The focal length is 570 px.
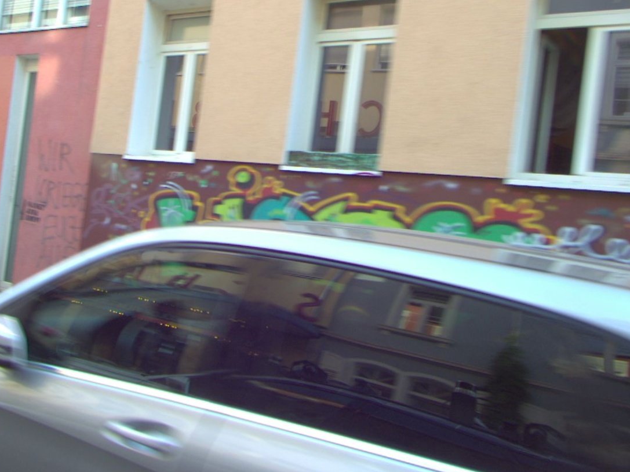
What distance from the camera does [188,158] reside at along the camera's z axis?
6.49 metres

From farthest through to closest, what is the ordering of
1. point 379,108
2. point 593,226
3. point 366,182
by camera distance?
point 379,108 > point 366,182 > point 593,226

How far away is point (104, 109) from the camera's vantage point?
21.5ft

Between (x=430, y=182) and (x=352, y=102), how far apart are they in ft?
4.05

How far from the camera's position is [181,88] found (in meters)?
7.53

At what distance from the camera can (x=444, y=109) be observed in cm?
508

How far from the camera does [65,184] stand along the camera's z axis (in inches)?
274

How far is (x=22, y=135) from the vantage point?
7582 mm

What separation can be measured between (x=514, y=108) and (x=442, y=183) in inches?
31.2

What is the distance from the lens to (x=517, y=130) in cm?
490

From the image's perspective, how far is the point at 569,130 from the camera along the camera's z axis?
5490 mm

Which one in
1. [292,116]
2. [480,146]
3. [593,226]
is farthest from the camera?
[292,116]

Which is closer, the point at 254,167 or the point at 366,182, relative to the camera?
the point at 366,182

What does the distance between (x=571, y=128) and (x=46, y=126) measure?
19.9ft

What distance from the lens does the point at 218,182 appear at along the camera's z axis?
5.90 m

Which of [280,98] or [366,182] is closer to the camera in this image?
[366,182]

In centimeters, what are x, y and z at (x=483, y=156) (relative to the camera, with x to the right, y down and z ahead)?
(136, -63, 496)

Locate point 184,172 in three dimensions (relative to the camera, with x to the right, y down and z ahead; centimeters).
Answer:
(-142, -66, 608)

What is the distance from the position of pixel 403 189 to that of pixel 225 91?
2142 mm

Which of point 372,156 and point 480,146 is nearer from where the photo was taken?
point 480,146

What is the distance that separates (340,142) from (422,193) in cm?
108

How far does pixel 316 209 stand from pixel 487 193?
150cm

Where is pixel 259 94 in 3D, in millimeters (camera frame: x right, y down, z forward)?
(-564, -1377, 5767)
